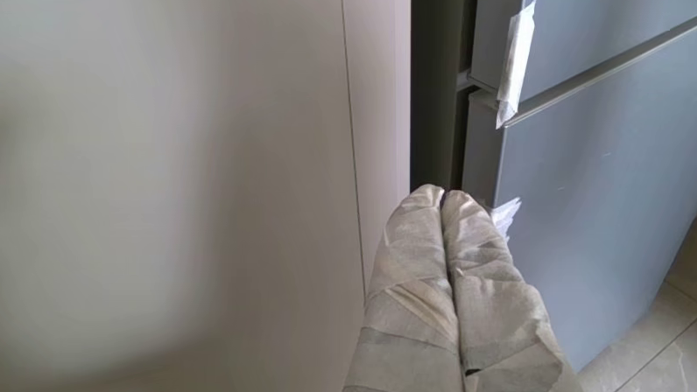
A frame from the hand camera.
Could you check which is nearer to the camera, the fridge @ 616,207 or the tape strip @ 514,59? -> the tape strip
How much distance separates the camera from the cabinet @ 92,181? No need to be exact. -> around 391 mm
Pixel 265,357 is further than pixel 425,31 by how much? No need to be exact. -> around 85 mm
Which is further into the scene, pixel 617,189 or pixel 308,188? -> pixel 617,189
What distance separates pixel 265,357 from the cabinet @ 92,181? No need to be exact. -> around 294 mm
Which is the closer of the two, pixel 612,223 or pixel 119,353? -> pixel 119,353
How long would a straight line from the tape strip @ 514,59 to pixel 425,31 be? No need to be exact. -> around 96 mm
